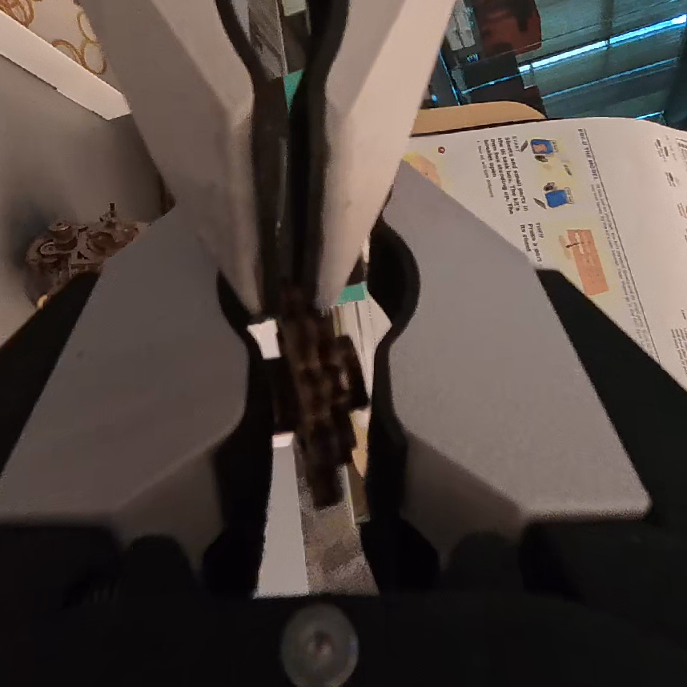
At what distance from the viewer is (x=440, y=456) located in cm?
7.3

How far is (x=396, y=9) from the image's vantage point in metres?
0.07

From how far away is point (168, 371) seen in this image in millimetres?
81

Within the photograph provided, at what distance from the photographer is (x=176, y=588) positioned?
63mm

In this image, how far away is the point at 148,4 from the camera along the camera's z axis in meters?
0.06

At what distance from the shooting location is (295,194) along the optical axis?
3.07 inches
